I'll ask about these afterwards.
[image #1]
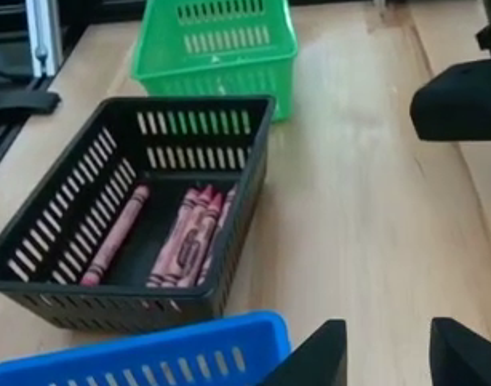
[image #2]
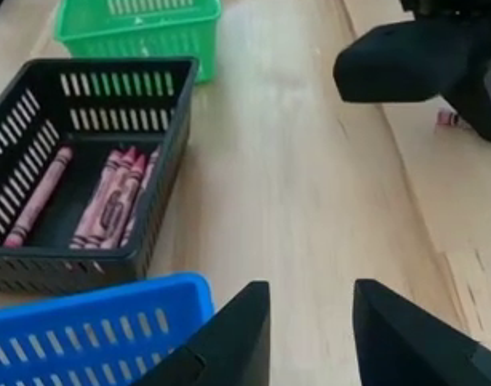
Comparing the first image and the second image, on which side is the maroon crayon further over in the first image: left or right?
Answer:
right
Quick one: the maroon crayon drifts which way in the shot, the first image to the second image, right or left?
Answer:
left
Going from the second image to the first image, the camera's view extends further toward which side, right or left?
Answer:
left
